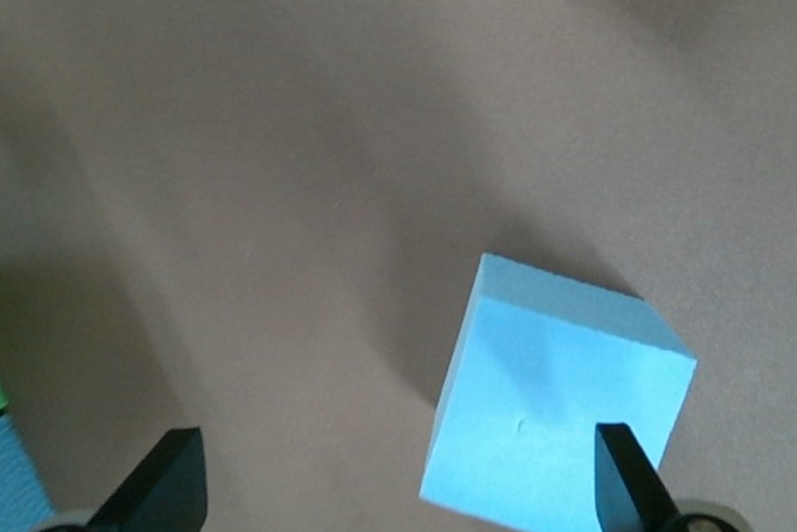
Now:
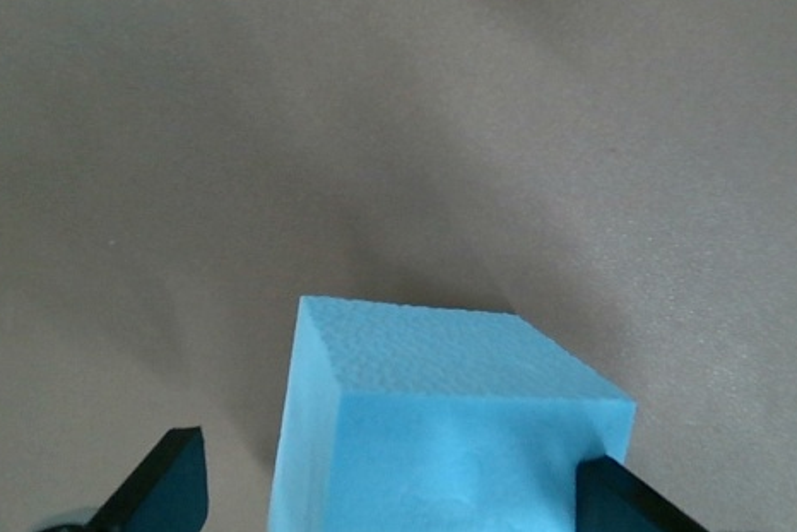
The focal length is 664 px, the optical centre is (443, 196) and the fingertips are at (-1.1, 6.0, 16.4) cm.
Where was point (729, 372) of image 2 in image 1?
out of view
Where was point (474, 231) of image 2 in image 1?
[620, 229]
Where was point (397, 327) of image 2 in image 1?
[542, 282]
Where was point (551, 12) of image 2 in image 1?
[705, 66]
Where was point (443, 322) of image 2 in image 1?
[580, 289]
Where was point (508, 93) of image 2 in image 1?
[663, 125]
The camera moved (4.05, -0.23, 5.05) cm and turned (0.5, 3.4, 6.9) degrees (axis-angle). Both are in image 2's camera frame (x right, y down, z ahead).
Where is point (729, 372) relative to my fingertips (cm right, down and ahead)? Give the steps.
In image 1: out of view, so can't triangulate
Estimated depth ≈ 18.4 cm
Right of the camera = (x - centre x) × depth / focal length = (729 - 443) × 18.4 / 664 = 7.9 cm
Down from the camera = (y - centre y) × depth / focal length = (372 - 196) × 18.4 / 664 = 4.9 cm
Offset = (right, down, depth) - fingertips = (7.9, 4.9, 18.4) - (-1.1, 6.0, 16.4) = (9.0, -1.1, 2.0) cm
Between the fingers? no
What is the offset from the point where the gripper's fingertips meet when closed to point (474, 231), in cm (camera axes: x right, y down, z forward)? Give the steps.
In image 1: (620, 229)
Lens distortion: small
Without the rotation = (620, 229) rotated by (-0.5, -3.4, -6.9) degrees = (582, 215)
Disparity in x = 582 - 474 = 108 px
Pixels from centre = 582 - 443 = 139 px
Depth = (focal length × move right - pixels from centre × move ahead) / disparity = (664 × 4.05 - 139 × 5.05) / 108 = (2689.2 - 701.95) / 108 = 1987.25 / 108 = 18.4 cm
Right of the camera = (x - centre x) × depth / focal length = (474 - 443) × 18.4 / 664 = 0.9 cm
Down from the camera = (y - centre y) × depth / focal length = (231 - 196) × 18.4 / 664 = 1.0 cm
Offset = (right, down, depth) - fingertips = (0.9, 1.0, 18.4) - (-1.1, 6.0, 16.4) = (2.0, -5.0, 2.0) cm
Between the fingers? no
